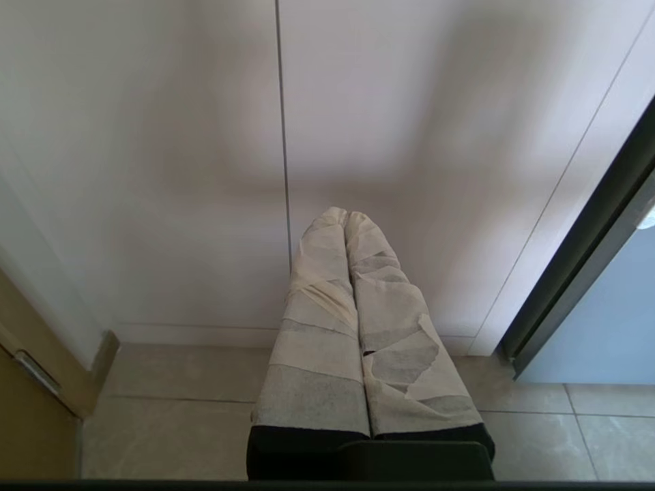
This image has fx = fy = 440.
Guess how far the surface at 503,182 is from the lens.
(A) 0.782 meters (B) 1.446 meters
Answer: A
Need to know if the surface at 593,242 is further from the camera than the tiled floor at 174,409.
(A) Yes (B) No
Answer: B
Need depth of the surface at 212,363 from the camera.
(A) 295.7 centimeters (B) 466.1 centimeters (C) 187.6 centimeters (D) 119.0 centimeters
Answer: D
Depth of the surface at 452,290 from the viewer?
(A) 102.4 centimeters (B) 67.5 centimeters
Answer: A
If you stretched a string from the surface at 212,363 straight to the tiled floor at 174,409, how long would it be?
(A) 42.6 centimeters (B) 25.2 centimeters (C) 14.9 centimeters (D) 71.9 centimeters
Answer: C
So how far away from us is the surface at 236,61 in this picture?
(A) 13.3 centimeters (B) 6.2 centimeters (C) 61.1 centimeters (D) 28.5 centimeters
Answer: C
